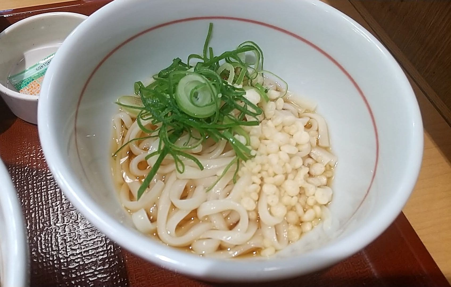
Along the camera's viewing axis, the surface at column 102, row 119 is 10.0 inches out.
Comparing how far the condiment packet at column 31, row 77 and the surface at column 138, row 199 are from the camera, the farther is the condiment packet at column 31, row 77.
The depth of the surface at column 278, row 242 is 9.0 inches.
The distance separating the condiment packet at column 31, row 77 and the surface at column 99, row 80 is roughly 2.8 inches.
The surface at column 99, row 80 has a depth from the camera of 9.6 inches.
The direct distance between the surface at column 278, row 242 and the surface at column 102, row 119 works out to 3.9 inches.
